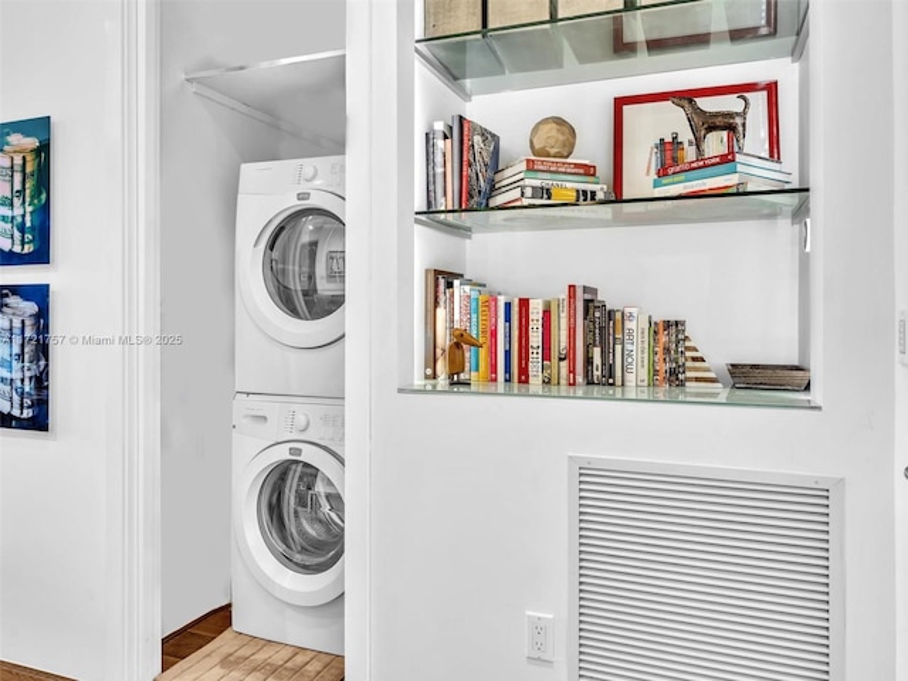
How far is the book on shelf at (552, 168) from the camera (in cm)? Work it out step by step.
Endpoints: (496, 172), (596, 166)
True span ≈ 28.7 cm
Span in the image = sqrt((596 - 496)^2 + (172 - 166)^2) = 100 px
Focal length ≈ 660 px
Distance = focal length * true span / span in the image = 660 * 28.7 / 100 = 189.4 cm
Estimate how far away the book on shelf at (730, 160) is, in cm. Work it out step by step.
Endpoints: (655, 174), (790, 171)
True span ≈ 33.8 cm
Span in the image = sqrt((790 - 655)^2 + (174 - 171)^2) = 135 px
Distance = focal length * true span / span in the image = 660 * 33.8 / 135 = 165.2 cm
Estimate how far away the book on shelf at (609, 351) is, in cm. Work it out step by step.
Endpoints: (610, 308), (608, 385)
True span ≈ 21.9 cm
Span in the image = sqrt((610 - 608)^2 + (385 - 308)^2) = 77 px
Distance = focal length * true span / span in the image = 660 * 21.9 / 77 = 187.7 cm
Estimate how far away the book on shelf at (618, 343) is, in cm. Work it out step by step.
Endpoints: (618, 309), (617, 386)
True span ≈ 22.1 cm
Span in the image = sqrt((618 - 617)^2 + (386 - 309)^2) = 77 px
Distance = focal length * true span / span in the image = 660 * 22.1 / 77 = 189.4 cm
